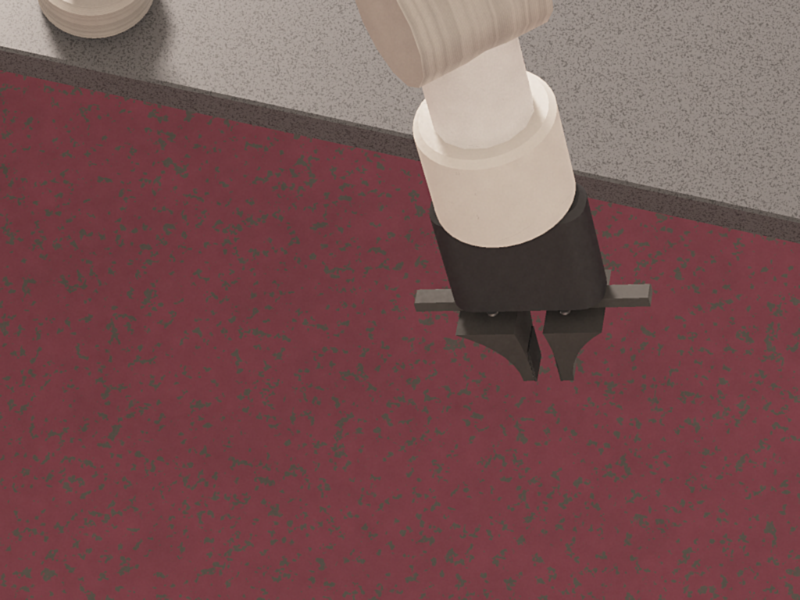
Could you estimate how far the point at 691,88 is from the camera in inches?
72.04

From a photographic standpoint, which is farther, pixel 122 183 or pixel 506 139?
pixel 122 183

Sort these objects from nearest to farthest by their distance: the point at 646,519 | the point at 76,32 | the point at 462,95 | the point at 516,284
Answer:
the point at 462,95
the point at 516,284
the point at 76,32
the point at 646,519

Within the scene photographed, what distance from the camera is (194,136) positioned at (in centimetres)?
272.5

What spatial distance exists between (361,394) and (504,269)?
1.322 meters

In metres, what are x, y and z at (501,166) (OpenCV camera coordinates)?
(0.043, -0.057, 1.220)

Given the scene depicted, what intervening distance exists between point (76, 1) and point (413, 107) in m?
0.222

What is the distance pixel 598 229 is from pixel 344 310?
0.828 feet

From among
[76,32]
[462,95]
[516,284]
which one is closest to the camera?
[462,95]

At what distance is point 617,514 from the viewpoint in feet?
8.410

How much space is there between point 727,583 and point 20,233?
727mm

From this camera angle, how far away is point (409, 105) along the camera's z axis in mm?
1820

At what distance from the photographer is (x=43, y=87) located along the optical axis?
9.005 ft

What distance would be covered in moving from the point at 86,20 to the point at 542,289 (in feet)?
1.973

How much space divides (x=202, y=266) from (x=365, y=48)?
2.793ft

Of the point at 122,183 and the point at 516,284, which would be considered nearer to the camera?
the point at 516,284

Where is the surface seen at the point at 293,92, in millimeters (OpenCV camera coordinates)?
(-68, -131, 1822)

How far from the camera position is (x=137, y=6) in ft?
5.978

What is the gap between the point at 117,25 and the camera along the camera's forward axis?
5.987 ft

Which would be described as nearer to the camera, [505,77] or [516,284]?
[505,77]

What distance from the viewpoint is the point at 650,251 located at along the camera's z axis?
105.55 inches

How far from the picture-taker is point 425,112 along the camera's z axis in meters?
1.248

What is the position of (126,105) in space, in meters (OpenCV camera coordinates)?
(-0.261, -0.186, 2.738)
